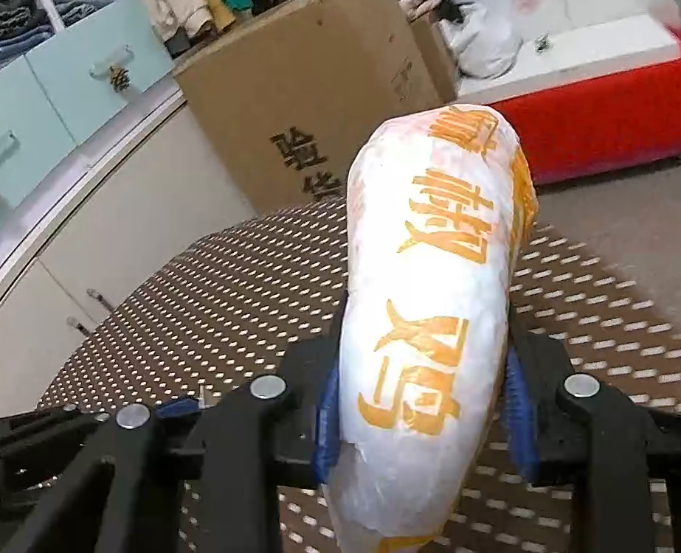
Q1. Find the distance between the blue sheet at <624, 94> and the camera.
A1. I can't answer that: there isn't a blue sheet in the photo.

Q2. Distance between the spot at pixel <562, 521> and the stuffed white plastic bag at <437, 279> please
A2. The estimated distance from the stuffed white plastic bag at <437, 279> to the spot at pixel <562, 521> is 124 mm.

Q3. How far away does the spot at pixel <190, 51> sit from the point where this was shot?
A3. The spot at pixel <190, 51> appears at a camera distance of 1078 mm.

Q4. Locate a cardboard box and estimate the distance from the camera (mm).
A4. <312, 102>, 849 mm

